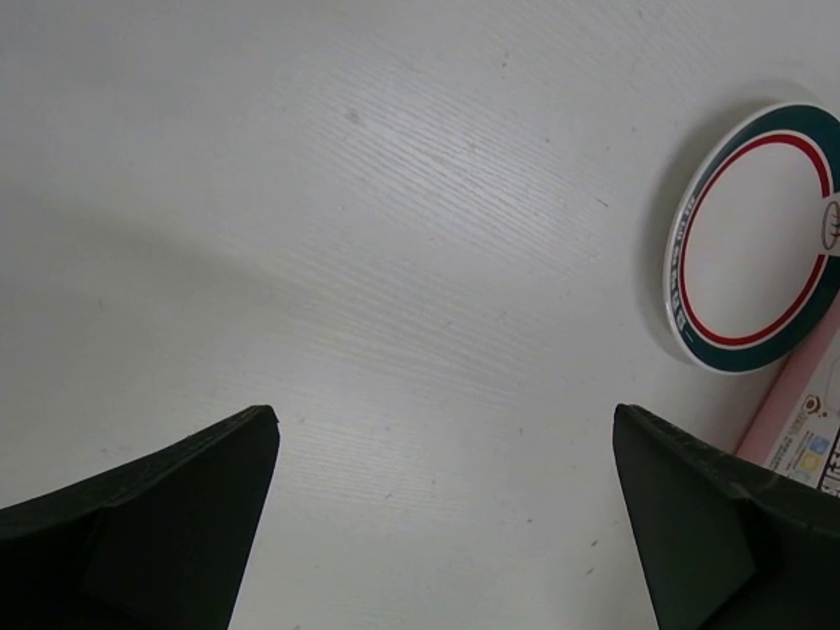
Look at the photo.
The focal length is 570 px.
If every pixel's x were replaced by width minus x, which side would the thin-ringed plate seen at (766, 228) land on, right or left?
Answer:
left
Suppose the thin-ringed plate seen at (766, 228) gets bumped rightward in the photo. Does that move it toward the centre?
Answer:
no
